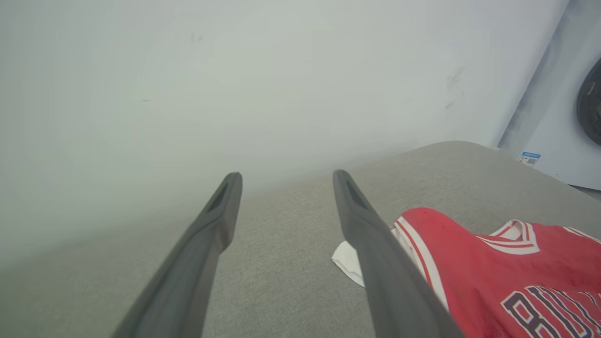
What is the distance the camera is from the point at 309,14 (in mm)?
442

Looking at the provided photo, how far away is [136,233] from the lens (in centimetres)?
35.1

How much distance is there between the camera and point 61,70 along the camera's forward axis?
1.080ft

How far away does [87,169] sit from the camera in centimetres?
40.6

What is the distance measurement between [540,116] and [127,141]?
1.44 m

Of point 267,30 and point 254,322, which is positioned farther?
point 267,30

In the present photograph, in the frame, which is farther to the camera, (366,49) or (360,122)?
(360,122)

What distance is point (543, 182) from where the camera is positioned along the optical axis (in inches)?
17.90

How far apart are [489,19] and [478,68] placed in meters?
0.15

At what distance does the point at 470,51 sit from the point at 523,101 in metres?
0.56

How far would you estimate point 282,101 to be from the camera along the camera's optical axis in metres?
0.50

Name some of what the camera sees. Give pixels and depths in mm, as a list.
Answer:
- garment (492, 263): 255 mm

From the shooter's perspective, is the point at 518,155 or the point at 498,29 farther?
the point at 518,155

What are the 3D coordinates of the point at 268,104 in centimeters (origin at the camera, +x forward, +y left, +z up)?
(49.4, 6.5, 12.3)

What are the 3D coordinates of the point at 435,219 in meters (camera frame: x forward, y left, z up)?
(0.295, -0.178, -0.075)

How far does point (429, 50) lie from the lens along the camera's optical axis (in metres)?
0.61

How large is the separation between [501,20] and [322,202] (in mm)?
841

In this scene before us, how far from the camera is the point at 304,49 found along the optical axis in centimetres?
47.0
